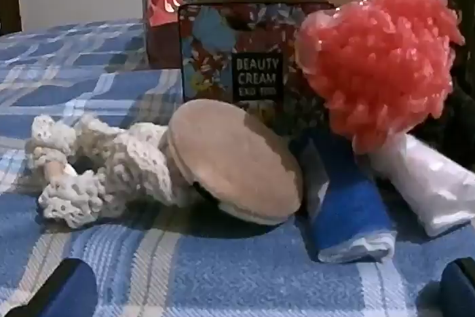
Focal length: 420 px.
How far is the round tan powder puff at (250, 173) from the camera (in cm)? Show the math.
Real size ≈ 5.2 cm
Endpoints: (177, 110), (295, 212)
Apparent size = √((295 − 177)² + (212 − 110)²) = 156 px
Distance = focal length × real size / apparent size = 420 × 5.2 / 156 = 14.0 cm
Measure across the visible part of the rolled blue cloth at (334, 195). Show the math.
Real size ≈ 2.5 cm
Endpoints: (306, 200), (379, 189)
Apparent size = √((379 − 306)² + (200 − 189)²) = 74 px
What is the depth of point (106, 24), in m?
0.52
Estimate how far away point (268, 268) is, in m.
0.12
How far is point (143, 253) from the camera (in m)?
0.12
